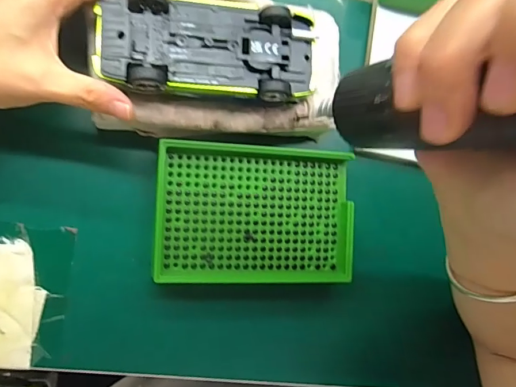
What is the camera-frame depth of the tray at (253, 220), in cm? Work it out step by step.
Edge pixels: (155, 211), (354, 211)
Actual span across the line of sight ≈ 13.5 cm
Apparent span = 354 - 155 = 199 px
Focal length ≈ 400 px
Depth = focal length * actual span / apparent span = 400 * 13.5 / 199 = 27.1 cm
